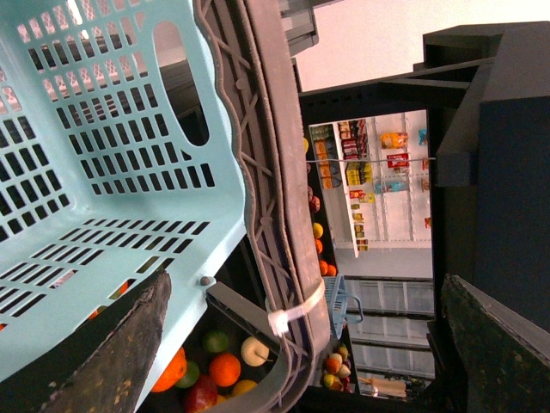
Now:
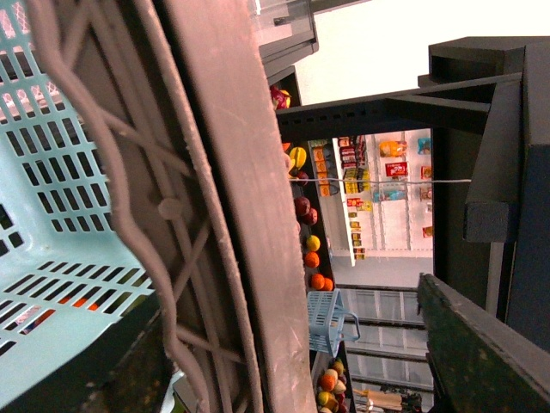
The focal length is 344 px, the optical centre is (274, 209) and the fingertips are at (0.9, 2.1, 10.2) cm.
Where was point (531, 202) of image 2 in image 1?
[486, 149]
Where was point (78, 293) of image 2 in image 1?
[121, 238]
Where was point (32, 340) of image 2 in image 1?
[87, 272]
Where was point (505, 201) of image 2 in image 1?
[467, 151]
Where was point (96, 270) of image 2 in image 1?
[132, 223]
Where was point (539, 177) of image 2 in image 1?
[489, 126]
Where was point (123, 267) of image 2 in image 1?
[154, 220]
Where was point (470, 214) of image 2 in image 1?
[441, 162]
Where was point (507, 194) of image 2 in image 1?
[470, 145]
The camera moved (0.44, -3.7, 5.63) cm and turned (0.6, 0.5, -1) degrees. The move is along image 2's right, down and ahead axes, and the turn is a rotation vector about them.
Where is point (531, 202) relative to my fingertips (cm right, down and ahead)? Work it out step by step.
Match in image 1: (486, 149)
Lens distortion: small
Without the rotation = (486, 149) rotated by (-0.6, -0.5, 1) degrees = (482, 157)
Disparity in x = 482 − 531 = -49 px
Pixels from centre = 482 − 274 = 208 px
Depth = (focal length × move right − pixels from centre × move ahead) / disparity = (344 × 0.44 − 208 × 5.63) / (-49) = (151.36 − 1171.04) / (-49) = -1019.68 / (-49) = 20.8 cm
Right of the camera ≈ 15.8 cm
Down from the camera ≈ -0.4 cm
From the fingertips = (right, down, depth) − fingertips = (15.8, -0.4, 20.8) − (0.9, 2.1, 10.2) = (14.9, -2.5, 10.6) cm
Would the fingertips close on that exact spot? no
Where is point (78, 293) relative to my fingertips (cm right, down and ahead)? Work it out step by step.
Match in image 1: (121, 238)
Lens distortion: small
Without the rotation = (121, 238) rotated by (-0.6, -0.5, 1) degrees = (117, 239)
Disparity in y = 239 − 293 = -54 px
Pixels from centre = 239 − 209 = 30 px
Depth = (focal length × move down − pixels from centre × move ahead) / disparity = (344 × (-3.7) − 30 × 5.63) / (-54) = (-1272.8 − 168.9) / (-54) = -1441.7 / (-54) = 26.7 cm
Right of the camera ≈ -15.4 cm
Down from the camera ≈ 6.6 cm
From the fingertips = (right, down, depth) − fingertips = (-15.4, 6.6, 26.7) − (0.9, 2.1, 10.2) = (-16.3, 4.5, 16.5) cm
Would the fingertips close on that exact spot? no
